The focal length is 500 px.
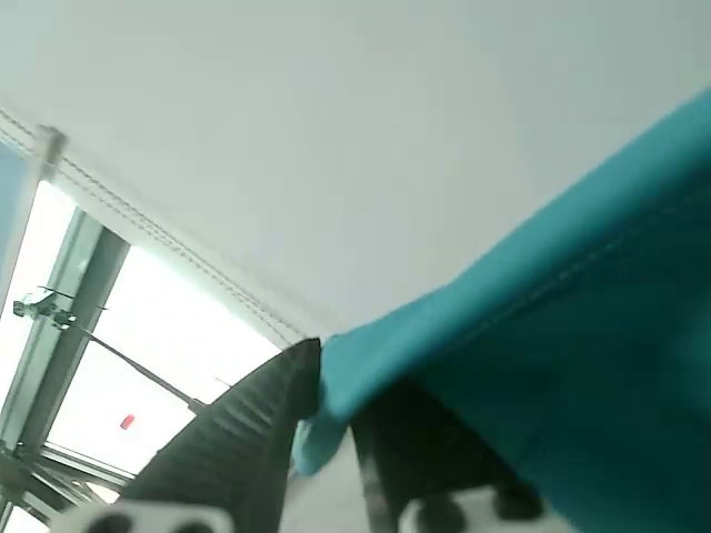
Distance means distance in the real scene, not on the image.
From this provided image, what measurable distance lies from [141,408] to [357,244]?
1.654 m

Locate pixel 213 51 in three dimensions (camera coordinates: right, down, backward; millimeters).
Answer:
(-131, -209, -501)

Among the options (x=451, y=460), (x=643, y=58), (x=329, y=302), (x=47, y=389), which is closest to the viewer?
(x=451, y=460)

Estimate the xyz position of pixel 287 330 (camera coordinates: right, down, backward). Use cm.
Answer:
(-6.5, 7.4, -55.4)

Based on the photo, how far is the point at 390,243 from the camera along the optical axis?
1.630 feet

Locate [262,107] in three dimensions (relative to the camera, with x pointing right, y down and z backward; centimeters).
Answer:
(-8.3, -15.4, -50.0)

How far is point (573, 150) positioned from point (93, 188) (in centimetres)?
51.3

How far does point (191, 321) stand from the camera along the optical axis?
1.691 metres

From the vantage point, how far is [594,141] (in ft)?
1.363

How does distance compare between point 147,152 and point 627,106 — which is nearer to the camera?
point 627,106

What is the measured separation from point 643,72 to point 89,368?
6.306ft

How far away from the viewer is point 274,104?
495 millimetres

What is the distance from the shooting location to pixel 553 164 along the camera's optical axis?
430 mm

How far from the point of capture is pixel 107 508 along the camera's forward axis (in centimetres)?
7.4

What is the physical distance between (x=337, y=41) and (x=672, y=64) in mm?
271

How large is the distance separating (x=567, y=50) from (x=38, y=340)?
183.8 cm

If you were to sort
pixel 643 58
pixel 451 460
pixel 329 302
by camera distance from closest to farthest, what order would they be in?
pixel 451 460, pixel 643 58, pixel 329 302

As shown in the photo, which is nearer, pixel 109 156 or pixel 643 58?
pixel 643 58

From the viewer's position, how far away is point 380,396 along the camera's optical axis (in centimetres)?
11.9

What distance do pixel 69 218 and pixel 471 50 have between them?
147.2cm

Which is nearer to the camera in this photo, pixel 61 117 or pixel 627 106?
pixel 627 106

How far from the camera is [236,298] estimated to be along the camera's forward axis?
566 mm

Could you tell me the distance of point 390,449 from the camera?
0.098 metres
